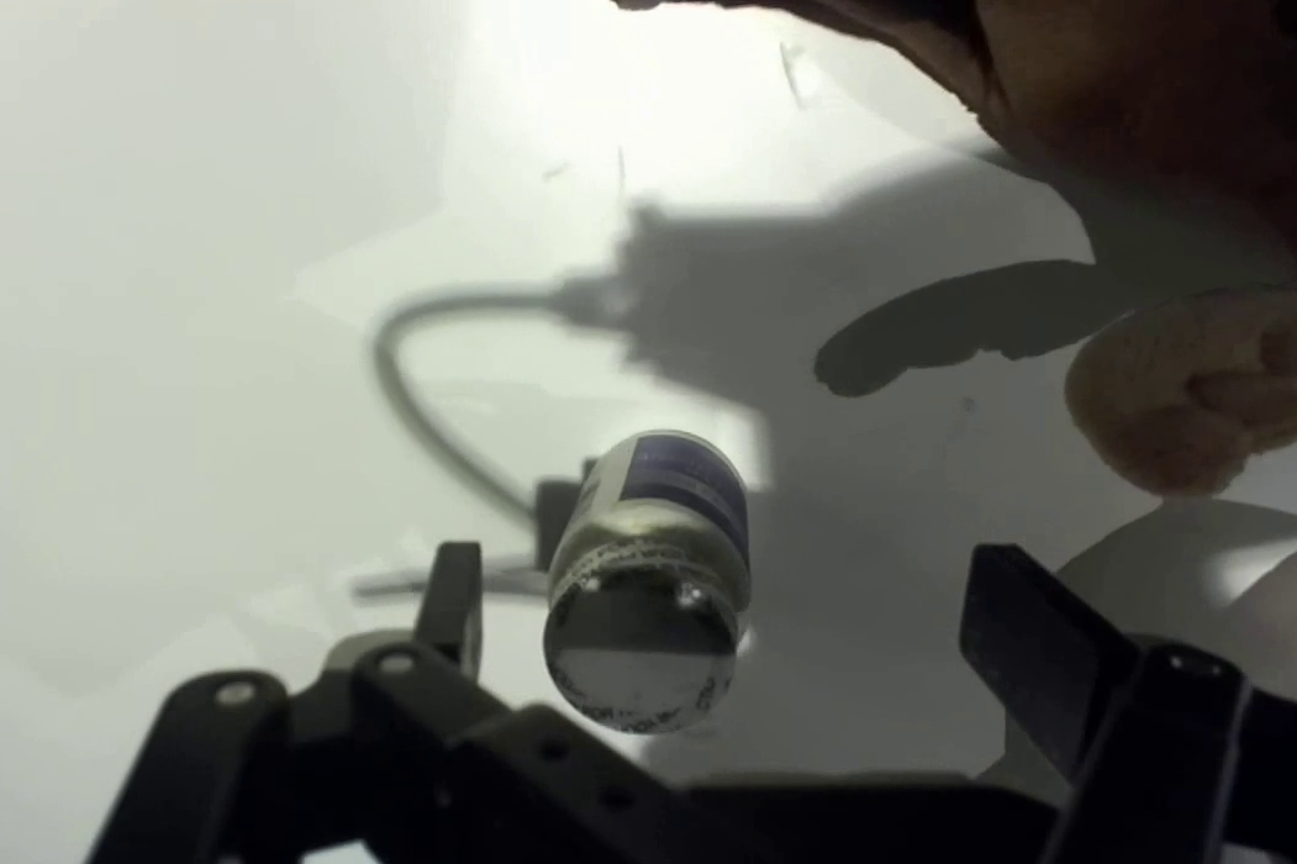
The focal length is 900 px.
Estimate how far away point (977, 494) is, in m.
0.25
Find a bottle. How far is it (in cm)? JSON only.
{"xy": [674, 526], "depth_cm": 19.9}
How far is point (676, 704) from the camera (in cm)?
18.9
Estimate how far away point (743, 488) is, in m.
0.26
